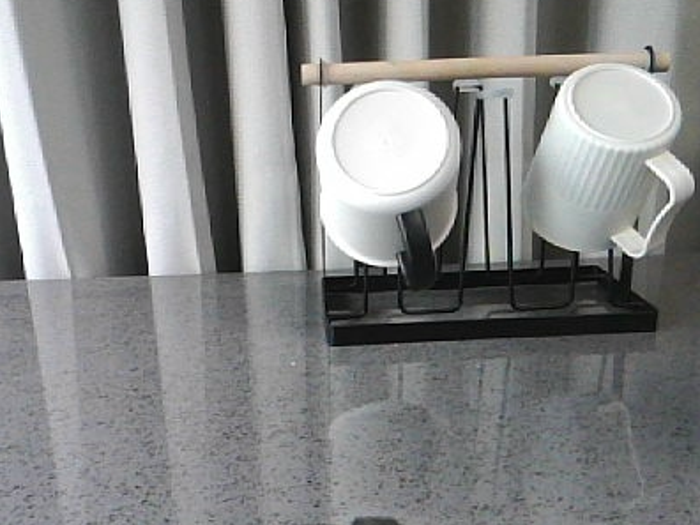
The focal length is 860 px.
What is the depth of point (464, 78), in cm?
59.3
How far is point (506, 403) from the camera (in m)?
0.489
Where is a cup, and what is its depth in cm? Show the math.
Pixel: (601, 154)
Endpoints: (583, 250), (650, 76)
Size in pixels = sqrt((650 - 583)**2 + (250 - 76)**2) = 186 px
Real size ~ 11.7 cm
Depth = focal length * real size / size in pixels = 860 * 11.7 / 186 = 54.1 cm
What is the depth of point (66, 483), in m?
0.413
